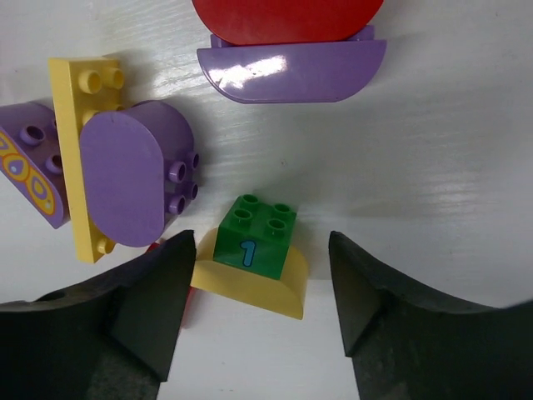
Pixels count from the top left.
Using column numbers that increase to the right, is the column of the green lego near 254,233 the smaller number compared with the yellow lego near 87,85?
No

To carry the yellow lego near 87,85 over to the green lego near 254,233, should the arm head toward the right side of the frame?
Yes

